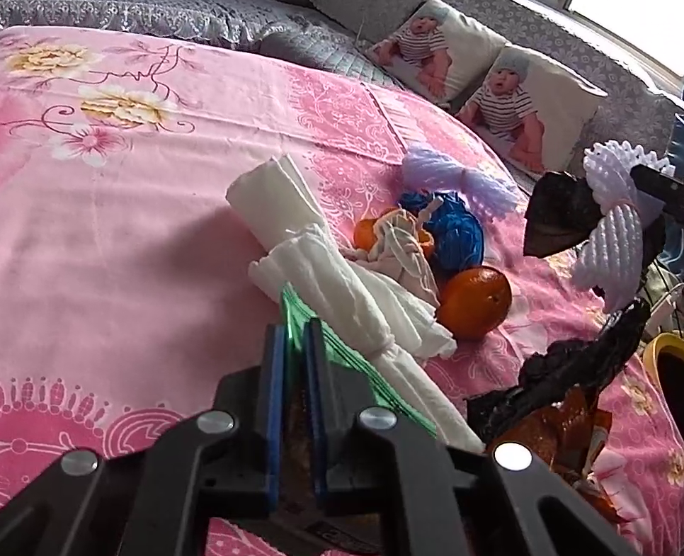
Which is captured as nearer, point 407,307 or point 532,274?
point 407,307

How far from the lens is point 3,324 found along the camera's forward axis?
6.56 inches

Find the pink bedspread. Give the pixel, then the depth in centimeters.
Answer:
[6, 258], 19.2 centimeters

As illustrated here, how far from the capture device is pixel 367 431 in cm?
7.6

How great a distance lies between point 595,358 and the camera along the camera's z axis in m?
0.211

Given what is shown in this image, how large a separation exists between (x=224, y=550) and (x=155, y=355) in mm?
100

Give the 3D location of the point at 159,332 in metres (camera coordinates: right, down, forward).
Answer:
(-0.092, 0.029, 0.207)

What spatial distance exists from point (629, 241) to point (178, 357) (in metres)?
0.266

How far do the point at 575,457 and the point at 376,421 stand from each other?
0.153m

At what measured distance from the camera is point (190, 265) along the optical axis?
0.248m

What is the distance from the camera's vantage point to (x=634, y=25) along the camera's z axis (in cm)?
132.5

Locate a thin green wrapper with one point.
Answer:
(348, 358)

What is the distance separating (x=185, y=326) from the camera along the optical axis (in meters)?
0.217

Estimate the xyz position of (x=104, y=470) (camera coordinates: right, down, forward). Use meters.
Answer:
(-0.039, 0.034, 0.061)

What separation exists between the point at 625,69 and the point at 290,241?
4.737 feet

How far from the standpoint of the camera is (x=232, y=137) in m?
0.369

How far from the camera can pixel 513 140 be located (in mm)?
1143

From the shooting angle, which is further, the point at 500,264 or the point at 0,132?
the point at 500,264

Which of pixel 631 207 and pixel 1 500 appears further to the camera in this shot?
pixel 631 207

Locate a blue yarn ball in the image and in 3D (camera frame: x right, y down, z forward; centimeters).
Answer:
(459, 229), at (9.4, -3.6, 33.6)
